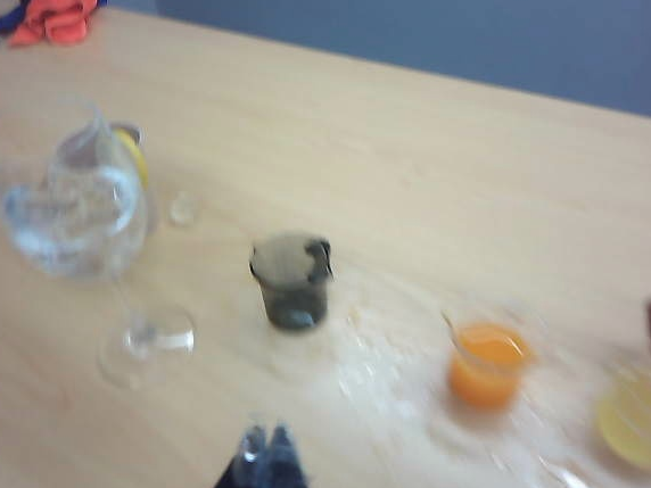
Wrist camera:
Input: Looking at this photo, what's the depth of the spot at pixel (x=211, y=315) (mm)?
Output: 428
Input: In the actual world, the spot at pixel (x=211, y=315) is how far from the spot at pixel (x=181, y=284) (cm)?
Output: 4.7
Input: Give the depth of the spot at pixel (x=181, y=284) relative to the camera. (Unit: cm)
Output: 45.5
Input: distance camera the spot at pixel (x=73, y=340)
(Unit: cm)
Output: 41.9
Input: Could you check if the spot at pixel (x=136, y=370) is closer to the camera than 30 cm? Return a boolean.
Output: False
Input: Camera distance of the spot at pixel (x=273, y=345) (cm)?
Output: 40.5
